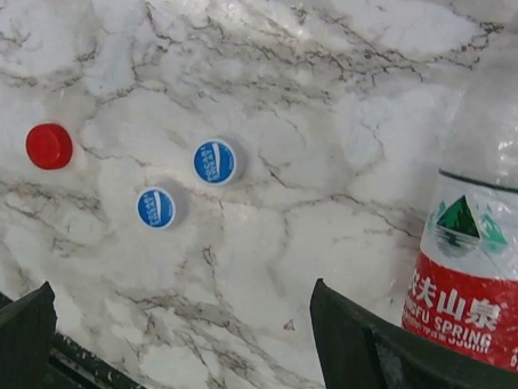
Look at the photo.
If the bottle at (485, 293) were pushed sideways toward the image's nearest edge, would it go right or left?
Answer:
right
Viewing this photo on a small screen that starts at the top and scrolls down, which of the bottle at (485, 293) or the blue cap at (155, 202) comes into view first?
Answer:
the blue cap
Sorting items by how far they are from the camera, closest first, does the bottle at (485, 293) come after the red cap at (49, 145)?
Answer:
no
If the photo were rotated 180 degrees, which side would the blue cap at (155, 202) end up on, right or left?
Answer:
right
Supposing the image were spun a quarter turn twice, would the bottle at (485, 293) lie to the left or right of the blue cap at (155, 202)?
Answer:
left
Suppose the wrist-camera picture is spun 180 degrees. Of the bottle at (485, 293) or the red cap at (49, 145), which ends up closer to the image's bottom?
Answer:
the red cap
